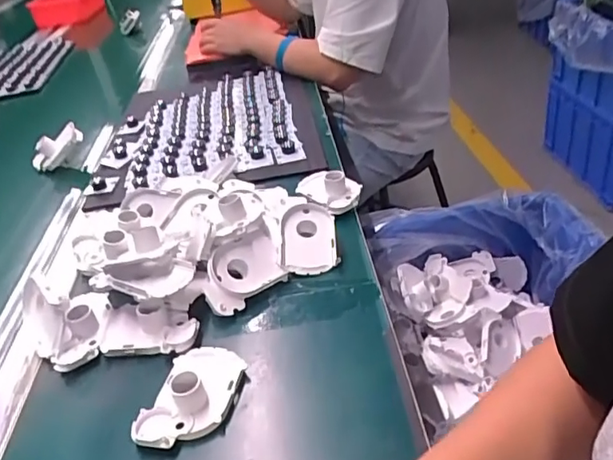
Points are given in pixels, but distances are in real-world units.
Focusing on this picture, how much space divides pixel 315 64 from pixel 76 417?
0.746 metres

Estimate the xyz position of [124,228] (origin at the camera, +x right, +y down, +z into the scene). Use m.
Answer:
(-0.208, -0.002, 0.623)

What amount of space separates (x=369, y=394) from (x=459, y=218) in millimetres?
518

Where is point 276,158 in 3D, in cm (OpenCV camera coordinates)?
(-4.5, -10.8, 82.1)

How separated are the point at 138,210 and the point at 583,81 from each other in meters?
1.409

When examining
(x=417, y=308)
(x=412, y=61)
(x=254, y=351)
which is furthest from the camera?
(x=412, y=61)

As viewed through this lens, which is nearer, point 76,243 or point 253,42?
point 76,243

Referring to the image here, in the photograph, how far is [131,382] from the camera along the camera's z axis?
0.508m

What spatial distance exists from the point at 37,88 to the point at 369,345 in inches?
42.14

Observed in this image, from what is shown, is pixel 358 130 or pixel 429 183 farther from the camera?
pixel 429 183

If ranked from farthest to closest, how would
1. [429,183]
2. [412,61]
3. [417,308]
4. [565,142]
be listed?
[565,142] → [429,183] → [412,61] → [417,308]

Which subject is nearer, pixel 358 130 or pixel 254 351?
pixel 254 351

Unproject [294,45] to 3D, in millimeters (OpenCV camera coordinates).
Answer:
(-22, -334, 985)

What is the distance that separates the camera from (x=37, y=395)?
51.1cm

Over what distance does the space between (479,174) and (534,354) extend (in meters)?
1.146

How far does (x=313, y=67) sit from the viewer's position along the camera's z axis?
1036 millimetres

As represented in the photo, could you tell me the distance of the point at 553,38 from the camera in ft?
5.327

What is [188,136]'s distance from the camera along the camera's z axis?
890mm

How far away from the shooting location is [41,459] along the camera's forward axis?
450 mm

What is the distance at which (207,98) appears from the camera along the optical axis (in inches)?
39.95

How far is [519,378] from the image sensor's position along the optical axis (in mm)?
373

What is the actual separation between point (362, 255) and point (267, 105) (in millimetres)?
451

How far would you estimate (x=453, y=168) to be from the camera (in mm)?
1392
